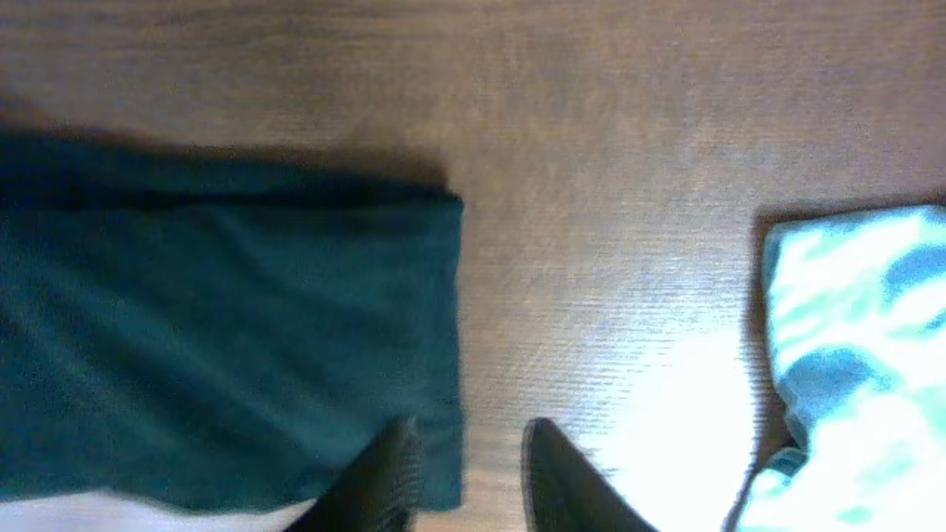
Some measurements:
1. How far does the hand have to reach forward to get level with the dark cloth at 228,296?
6.6 centimeters
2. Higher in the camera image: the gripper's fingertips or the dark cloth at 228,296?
the dark cloth at 228,296
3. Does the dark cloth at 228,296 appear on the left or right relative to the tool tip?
left
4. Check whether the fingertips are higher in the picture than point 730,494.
yes
